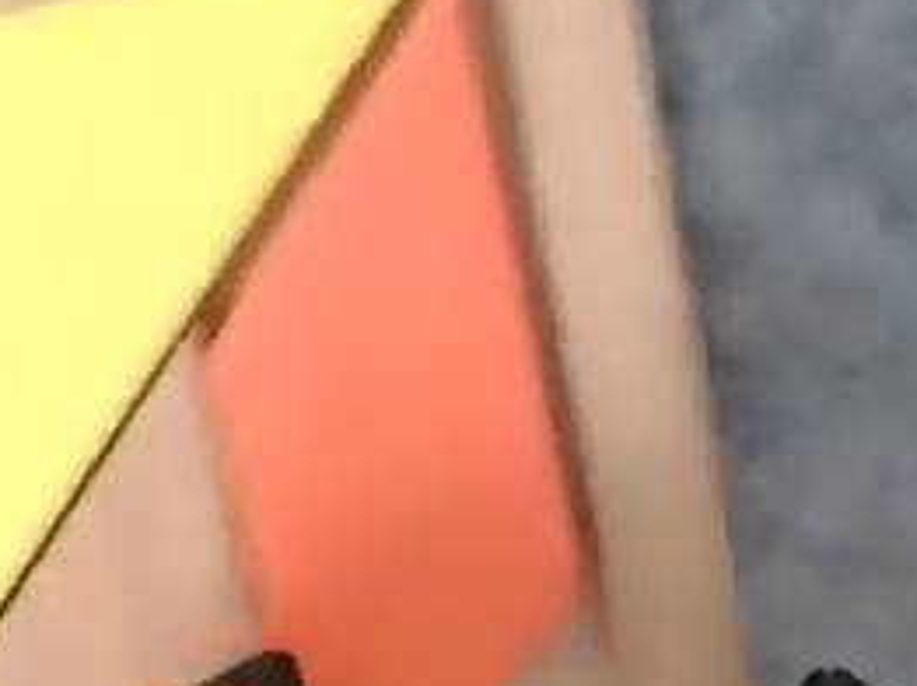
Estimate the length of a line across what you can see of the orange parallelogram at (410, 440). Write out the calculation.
Actual size ≈ 2.7 cm
Endpoints: (225, 477), (562, 410)
Apparent size = √((562 - 225)² + (477 - 410)²) = 344 px
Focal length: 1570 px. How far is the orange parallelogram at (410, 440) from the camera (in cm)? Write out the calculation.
Depth = focal length × actual size / apparent size = 1570 × 2.7 / 344 = 12.3 cm
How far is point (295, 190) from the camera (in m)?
0.121
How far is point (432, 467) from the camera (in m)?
0.124
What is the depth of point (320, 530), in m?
0.124
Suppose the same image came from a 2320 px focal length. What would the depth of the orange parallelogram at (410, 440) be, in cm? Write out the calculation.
Depth = focal length × actual size / apparent size = 2320 × 2.7 / 344 = 18.2 cm
